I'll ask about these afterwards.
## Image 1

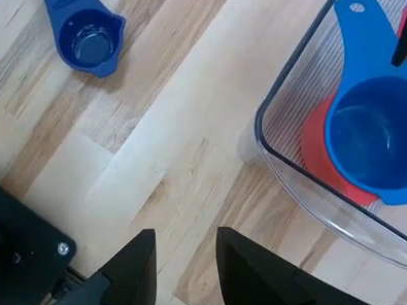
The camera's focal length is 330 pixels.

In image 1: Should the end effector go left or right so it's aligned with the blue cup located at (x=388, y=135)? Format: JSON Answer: {"estimate": "right"}
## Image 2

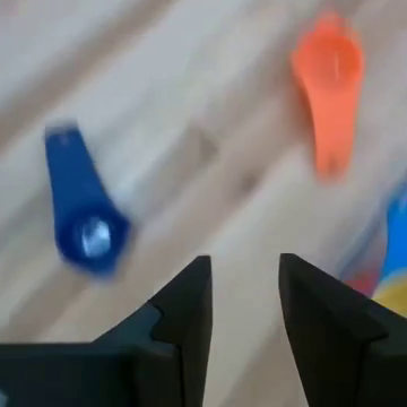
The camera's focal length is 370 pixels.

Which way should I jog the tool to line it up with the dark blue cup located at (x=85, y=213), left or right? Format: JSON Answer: {"estimate": "left"}
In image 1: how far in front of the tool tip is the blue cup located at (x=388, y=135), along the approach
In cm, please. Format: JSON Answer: {"estimate_cm": 16.1}
